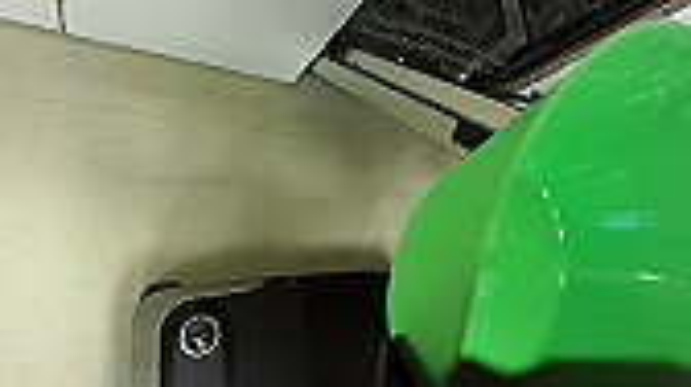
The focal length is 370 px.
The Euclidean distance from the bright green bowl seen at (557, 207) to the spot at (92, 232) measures 823 millimeters.
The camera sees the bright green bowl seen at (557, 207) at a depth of 179 millimeters.
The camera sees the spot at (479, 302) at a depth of 169 millimeters.
